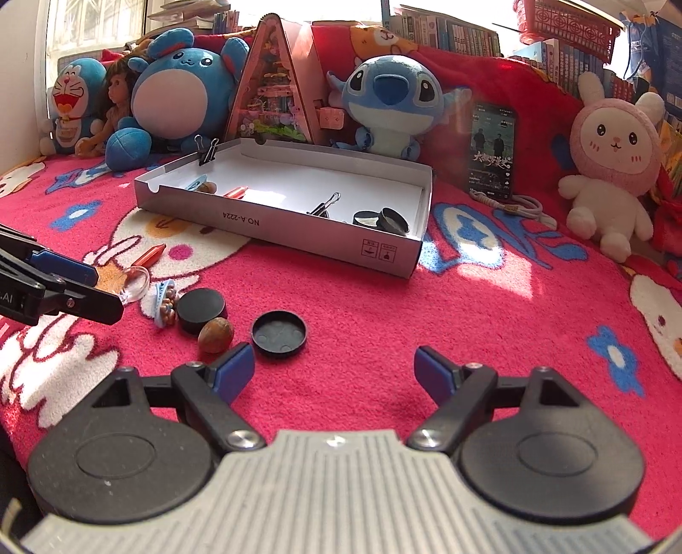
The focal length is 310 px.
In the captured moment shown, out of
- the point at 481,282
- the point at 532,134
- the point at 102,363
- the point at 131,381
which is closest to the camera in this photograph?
the point at 131,381

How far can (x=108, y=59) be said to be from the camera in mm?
514

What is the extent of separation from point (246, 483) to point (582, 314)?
29.8 cm

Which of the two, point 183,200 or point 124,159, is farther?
point 124,159

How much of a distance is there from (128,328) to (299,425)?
0.13 m

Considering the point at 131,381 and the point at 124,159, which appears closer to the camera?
the point at 131,381

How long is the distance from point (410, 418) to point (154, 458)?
132mm

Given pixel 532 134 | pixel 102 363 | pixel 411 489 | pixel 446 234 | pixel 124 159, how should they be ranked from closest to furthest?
pixel 411 489 → pixel 102 363 → pixel 446 234 → pixel 124 159 → pixel 532 134

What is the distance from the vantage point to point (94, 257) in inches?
8.85

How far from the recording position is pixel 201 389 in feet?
0.24

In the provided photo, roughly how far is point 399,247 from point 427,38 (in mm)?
479

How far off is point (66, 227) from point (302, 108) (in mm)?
355

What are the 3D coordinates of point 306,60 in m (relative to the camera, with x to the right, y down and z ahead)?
(-0.047, -0.330, 0.418)

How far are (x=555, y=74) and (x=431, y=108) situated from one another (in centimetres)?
27.4

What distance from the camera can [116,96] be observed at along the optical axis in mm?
444

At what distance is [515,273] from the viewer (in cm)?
26.5

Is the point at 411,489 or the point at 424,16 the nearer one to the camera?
the point at 411,489

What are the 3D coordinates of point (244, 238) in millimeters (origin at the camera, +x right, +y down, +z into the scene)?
(-81, -28, 271)

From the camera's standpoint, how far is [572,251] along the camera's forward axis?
313mm

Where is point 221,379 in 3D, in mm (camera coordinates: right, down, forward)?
(-38, 36, 96)

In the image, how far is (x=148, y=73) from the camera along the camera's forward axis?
1.317 feet

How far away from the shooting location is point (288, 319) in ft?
0.65

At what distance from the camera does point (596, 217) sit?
33.9cm
